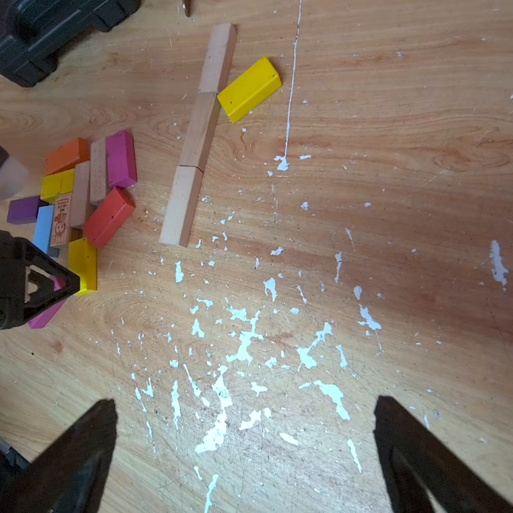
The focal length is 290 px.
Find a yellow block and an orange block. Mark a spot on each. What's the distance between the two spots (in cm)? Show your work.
Yellow block: pixel (256, 84), depth: about 27.9 cm
Orange block: pixel (74, 152), depth: about 36.4 cm
Difference in the image plane: about 23.1 cm
Depth difference = 36.4 - 27.9 = 8.5 cm
Straight-line distance = sqrt(difference in the image plane^2 + depth difference^2) = sqrt(23.1^2 + 8.5^2) = 24.6 cm
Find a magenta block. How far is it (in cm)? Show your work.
Location: (122, 177)
Edges: (119, 132), (123, 188)
Size in pixels = sqrt((123 - 119)^2 + (188 - 132)^2) = 56 px
Real size: about 6.5 cm
Depth = focal length * real size / size in pixels = 290 * 6.5 / 56 = 33.7 cm
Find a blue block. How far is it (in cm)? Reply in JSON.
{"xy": [45, 210], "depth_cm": 36.5}
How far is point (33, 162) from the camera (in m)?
0.419
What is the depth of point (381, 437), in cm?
9.1
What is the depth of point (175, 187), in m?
0.293
